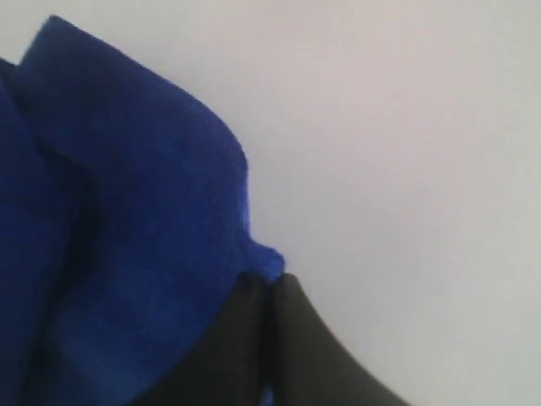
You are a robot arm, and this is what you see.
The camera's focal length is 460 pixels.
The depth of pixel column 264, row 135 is 26 cm.
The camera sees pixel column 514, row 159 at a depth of 22 cm.
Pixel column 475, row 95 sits 23 cm from the camera.
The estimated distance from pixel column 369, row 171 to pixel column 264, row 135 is 6 cm.
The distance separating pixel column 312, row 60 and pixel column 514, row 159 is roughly 12 cm.
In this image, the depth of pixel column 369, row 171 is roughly 24 cm.
